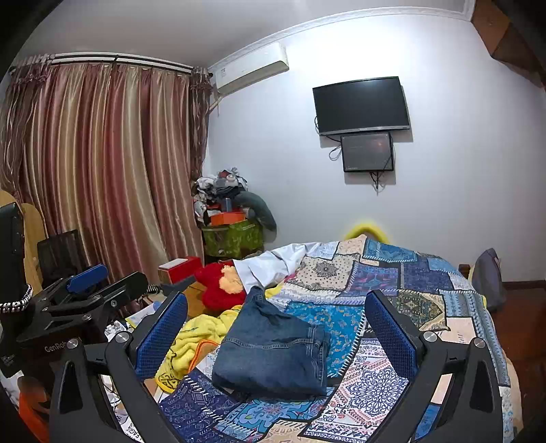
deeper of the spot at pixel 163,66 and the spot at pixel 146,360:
The spot at pixel 163,66
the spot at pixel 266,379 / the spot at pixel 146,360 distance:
0.37 m
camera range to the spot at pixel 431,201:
1.28 m
